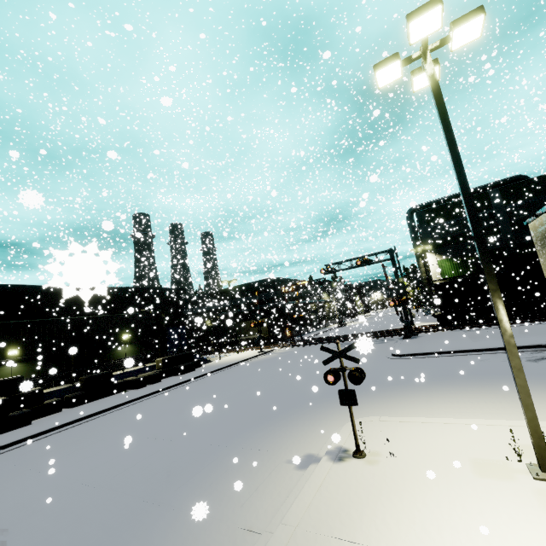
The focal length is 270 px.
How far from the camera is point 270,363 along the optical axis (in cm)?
2623

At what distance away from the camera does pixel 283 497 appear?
6.36 meters

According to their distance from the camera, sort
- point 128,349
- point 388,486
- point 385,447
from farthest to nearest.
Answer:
point 128,349
point 385,447
point 388,486

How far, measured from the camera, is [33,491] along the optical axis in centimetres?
852

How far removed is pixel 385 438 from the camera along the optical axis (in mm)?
7832

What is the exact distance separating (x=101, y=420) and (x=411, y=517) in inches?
657

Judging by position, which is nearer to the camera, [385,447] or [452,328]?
[385,447]

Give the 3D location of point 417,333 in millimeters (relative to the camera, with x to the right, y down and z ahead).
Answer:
(15013, 6244, 28344)

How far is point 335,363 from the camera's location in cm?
2127

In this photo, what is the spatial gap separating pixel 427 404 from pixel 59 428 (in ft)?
60.2

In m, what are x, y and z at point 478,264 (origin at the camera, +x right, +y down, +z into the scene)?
(25.01, -0.99, 33.28)

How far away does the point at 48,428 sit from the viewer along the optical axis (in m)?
14.4

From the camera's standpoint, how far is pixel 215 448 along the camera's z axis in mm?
9555

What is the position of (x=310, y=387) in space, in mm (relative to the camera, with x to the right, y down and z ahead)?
(2091, 6466, 15383)

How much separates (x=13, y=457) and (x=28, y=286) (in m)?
19.9

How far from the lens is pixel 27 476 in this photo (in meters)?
9.69

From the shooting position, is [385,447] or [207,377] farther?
[207,377]

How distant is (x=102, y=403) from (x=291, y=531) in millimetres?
18864

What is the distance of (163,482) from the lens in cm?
787

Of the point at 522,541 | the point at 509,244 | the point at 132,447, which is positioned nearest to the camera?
the point at 522,541

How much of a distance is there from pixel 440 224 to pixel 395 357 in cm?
2399

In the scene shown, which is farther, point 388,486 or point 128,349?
point 128,349

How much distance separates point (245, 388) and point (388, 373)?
8.82 metres
